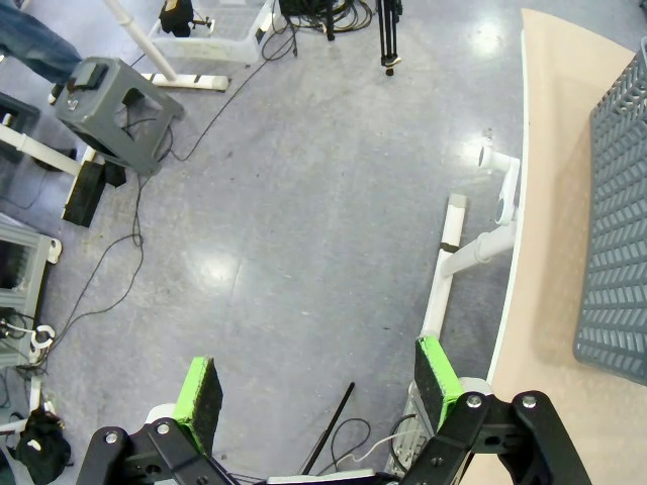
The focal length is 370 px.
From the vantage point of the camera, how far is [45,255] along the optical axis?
4.085 feet

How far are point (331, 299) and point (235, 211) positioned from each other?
18.12 inches

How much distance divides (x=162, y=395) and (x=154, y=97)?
3.679ft

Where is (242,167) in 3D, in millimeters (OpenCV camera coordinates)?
(-300, -284, 1301)

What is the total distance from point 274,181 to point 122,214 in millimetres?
656

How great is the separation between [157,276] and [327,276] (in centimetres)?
63.9

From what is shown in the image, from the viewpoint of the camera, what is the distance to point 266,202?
1266 millimetres

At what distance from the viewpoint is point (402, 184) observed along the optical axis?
122.0 centimetres

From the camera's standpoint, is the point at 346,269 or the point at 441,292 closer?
the point at 441,292

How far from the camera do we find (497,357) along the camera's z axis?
0.294 m

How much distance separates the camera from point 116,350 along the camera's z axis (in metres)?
1.246

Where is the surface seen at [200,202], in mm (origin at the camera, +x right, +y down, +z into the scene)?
(-457, -155, 1298)

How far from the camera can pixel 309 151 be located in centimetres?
128.0

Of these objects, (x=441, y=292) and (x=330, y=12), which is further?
(x=330, y=12)

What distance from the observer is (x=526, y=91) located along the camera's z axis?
33.1 centimetres

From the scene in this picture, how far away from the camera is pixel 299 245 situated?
122.7cm

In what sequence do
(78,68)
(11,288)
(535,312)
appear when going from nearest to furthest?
(535,312)
(78,68)
(11,288)

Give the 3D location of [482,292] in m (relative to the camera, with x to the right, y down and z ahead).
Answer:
(0.526, 0.159, 1.128)

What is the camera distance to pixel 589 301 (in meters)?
0.269

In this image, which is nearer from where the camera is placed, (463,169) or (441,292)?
(441,292)

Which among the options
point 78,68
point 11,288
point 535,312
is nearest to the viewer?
point 535,312

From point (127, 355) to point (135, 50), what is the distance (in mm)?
1489

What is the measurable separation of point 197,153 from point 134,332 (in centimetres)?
73.9
